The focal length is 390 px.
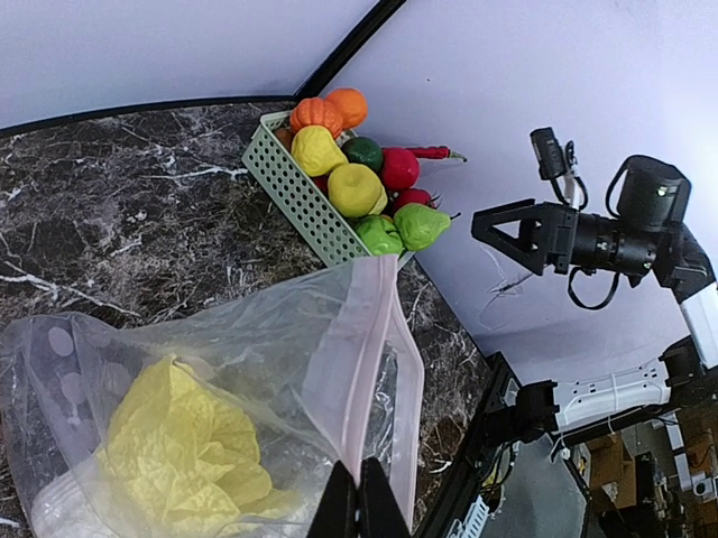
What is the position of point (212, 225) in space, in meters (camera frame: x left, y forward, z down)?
(0.175, 0.471, -0.057)

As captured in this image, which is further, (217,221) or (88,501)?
(217,221)

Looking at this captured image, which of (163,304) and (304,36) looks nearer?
(163,304)

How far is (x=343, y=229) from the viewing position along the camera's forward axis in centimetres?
51.9

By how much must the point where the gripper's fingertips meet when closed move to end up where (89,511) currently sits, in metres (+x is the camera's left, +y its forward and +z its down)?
(0.179, 0.091, 0.109)

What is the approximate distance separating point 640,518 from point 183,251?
12.530 feet

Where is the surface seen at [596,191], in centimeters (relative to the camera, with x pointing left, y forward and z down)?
(-44.7, 58.9, -14.4)

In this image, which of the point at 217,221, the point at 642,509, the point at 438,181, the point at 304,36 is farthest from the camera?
the point at 642,509

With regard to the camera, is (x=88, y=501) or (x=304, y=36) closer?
(x=88, y=501)

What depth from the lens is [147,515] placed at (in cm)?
19.4

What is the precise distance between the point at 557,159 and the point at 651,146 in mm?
387

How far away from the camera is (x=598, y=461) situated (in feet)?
8.49

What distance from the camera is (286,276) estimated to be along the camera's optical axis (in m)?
0.51

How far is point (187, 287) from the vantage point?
16.07 inches

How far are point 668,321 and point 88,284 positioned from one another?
933mm

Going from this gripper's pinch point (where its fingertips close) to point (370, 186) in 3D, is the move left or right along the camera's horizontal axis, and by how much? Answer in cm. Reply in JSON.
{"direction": "right", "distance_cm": 2.6}

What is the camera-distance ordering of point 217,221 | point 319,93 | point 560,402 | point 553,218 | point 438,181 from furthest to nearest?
1. point 319,93
2. point 438,181
3. point 560,402
4. point 217,221
5. point 553,218

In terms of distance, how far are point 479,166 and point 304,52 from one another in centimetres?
41.1

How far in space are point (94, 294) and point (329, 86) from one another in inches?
26.37

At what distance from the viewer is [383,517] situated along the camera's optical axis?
64 mm

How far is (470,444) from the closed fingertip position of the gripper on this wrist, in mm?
578

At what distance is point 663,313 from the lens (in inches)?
22.72

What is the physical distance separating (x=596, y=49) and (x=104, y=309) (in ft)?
2.67

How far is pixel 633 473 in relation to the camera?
2418 mm

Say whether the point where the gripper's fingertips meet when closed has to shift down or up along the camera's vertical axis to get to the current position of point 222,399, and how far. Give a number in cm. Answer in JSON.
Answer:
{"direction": "down", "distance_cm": 3.5}

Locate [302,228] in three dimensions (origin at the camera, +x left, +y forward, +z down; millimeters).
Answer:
(69, 558, -62)

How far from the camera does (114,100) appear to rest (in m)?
0.45
